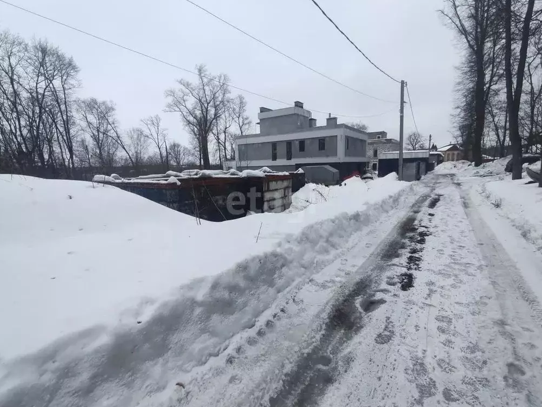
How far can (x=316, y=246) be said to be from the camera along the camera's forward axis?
15.8ft

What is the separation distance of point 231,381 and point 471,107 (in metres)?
37.2

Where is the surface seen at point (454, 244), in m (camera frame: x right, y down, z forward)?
(3.90, 0.86, 5.25)

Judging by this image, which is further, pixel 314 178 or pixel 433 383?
pixel 314 178

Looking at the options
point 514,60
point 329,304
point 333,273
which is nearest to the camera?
point 329,304

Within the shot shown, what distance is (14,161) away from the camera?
16.7 metres

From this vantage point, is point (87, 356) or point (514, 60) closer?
point (87, 356)

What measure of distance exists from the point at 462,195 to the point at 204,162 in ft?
112

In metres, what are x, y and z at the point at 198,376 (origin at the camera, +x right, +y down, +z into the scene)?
(-0.64, 1.54, 2.20)

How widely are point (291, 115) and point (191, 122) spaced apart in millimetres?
17661

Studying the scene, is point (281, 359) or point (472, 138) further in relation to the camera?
point (472, 138)

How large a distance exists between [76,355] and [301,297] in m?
2.49

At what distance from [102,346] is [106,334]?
3.5 inches

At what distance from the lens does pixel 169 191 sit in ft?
24.4

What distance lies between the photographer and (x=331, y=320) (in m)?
2.99

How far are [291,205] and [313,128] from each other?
20862mm

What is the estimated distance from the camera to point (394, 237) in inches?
234

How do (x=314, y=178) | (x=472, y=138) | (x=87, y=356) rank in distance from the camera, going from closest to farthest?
(x=87, y=356) → (x=314, y=178) → (x=472, y=138)

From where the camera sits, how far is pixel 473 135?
100 ft

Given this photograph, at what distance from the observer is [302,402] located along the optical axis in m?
2.02

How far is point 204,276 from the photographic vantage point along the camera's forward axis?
2.88 m

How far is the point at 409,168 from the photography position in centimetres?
2314

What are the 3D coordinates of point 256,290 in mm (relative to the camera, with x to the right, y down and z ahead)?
(-197, 1149, 3299)
